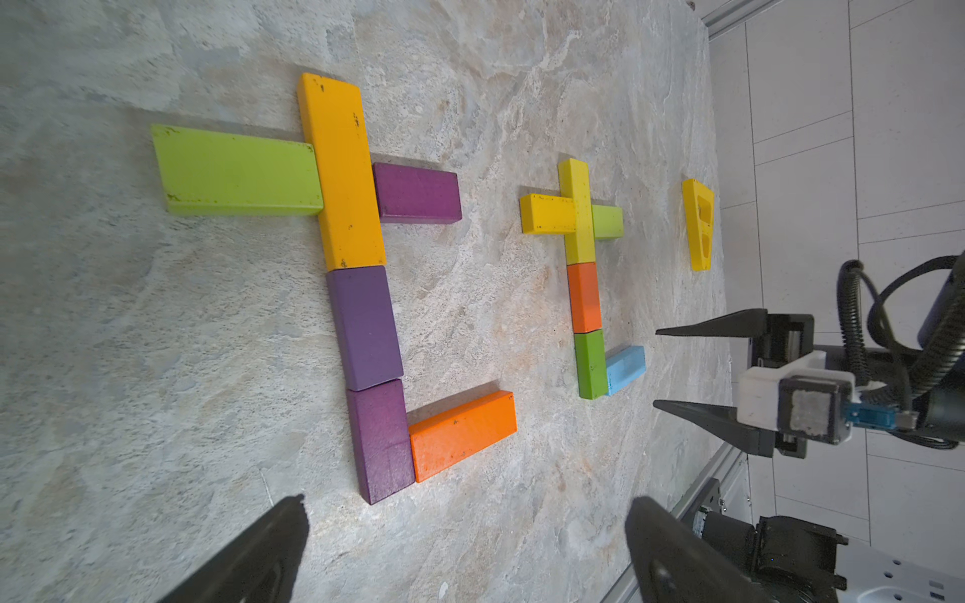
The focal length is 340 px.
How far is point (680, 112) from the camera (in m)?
0.52
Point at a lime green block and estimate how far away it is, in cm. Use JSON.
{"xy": [226, 174], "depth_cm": 14.2}
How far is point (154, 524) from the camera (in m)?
0.14
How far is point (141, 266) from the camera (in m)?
0.14
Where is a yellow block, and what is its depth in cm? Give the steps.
Location: (329, 101)
Opposite edges: (319, 173), (371, 165)
Size in pixels = √((371 − 319)² + (173 − 165)²) = 53 px
Physical size ≈ 2.7 cm
Depth = focal length × physical size / size in pixels = 340 × 2.7 / 53 = 17.3 cm
